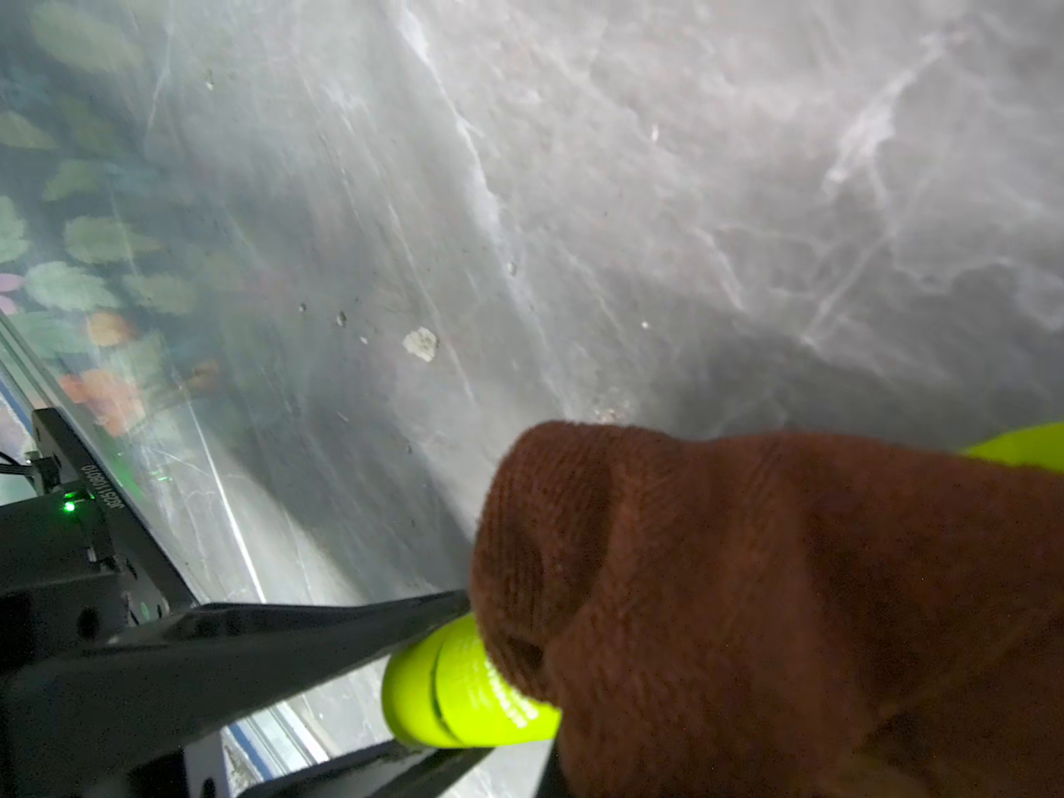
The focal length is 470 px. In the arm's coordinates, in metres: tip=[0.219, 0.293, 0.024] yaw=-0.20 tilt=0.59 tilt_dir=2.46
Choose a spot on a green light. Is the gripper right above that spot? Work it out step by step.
Green light: at (68, 505)
Going straight down, the gripper lands at: (637, 631)
Offset right in the image ≈ -0.397 m
Offset up in the image ≈ -0.051 m (as if seen from straight overhead; perspective puts the point's pixel above the landing spot)
Image right, in the arm's axes = (cos(yaw), sin(yaw)) = (cos(-0.20), sin(-0.20)) = (0.980, -0.199)
Image up, in the arm's axes = (-sin(yaw), cos(yaw)) = (0.199, 0.980)
Move = offset right × image right + offset up × image up = -0.397 × (0.980, -0.199) + (-0.051) × (0.199, 0.980) = (-0.399, 0.029) m
New position = tip + move = (0.219, 0.293) + (-0.399, 0.029) = (-0.180, 0.322) m
Length of the move = √((-0.399)² + 0.029²) = 0.400 m
Lined up (within 0.02 m)? 0.400 ≥ 0.02, so no
